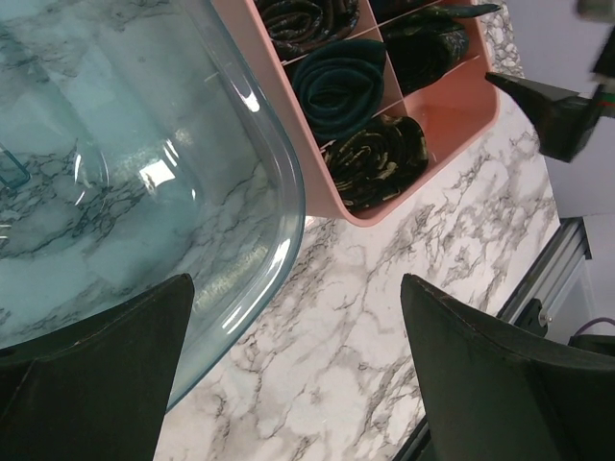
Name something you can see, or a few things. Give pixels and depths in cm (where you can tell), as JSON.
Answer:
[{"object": "black gold-speckled tie", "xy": [373, 163]}, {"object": "tray", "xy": [461, 106], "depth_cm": 38.9}, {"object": "teal roll", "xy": [341, 82], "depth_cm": 26.7}, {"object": "blue glass dish", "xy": [144, 144]}]

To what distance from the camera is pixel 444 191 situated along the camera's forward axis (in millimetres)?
457

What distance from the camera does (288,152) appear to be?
0.227 m

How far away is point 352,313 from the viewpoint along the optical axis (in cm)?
37.4

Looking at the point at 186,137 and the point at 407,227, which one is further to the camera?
the point at 407,227

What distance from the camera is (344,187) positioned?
29.5 centimetres

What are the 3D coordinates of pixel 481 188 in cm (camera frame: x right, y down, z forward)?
(23.2, -6.3, 50.6)

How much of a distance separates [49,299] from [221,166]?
0.144 m

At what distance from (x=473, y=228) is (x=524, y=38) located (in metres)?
0.332

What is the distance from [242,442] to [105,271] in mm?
178

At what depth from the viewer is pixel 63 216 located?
0.231 meters

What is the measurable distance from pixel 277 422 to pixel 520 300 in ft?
1.430

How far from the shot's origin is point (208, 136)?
0.283m

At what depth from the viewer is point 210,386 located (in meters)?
0.290

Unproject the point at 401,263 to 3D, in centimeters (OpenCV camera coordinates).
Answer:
(10.0, 3.1, 41.4)

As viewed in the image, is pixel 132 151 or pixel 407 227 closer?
pixel 132 151

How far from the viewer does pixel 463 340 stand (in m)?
0.087
